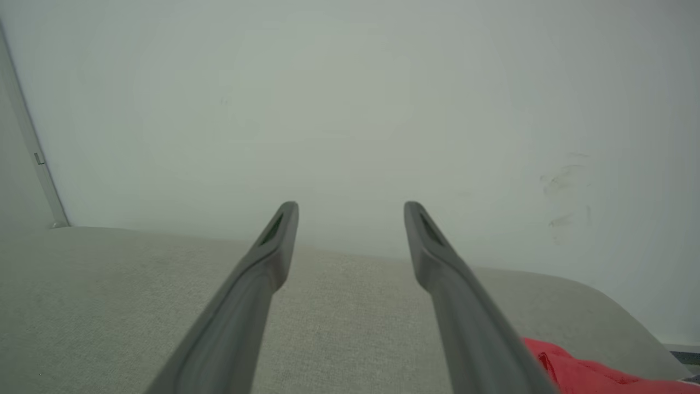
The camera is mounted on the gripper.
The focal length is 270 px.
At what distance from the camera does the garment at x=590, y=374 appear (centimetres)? approximately 21.9 centimeters
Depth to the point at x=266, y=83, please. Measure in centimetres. approximately 57.4 centimeters
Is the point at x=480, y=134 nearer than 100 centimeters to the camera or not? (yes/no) yes
